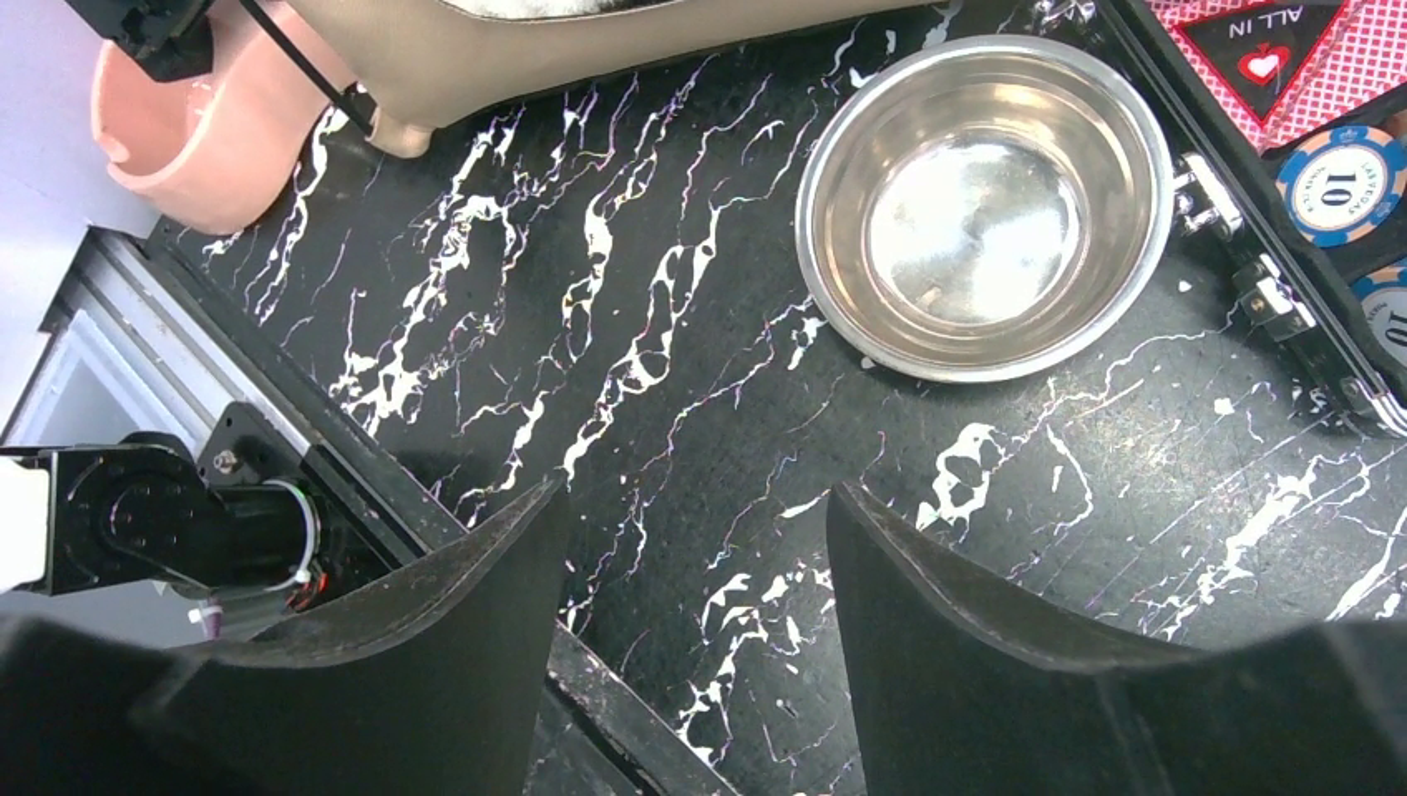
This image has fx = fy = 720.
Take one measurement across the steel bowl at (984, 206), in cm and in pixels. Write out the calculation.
Actual size ≈ 13.3 cm
Edges: (797, 208), (1172, 208)
Size in pixels = 1172 - 797 = 375 px
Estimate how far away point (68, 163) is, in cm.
49.6
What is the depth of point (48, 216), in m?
0.507
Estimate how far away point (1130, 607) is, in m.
0.277
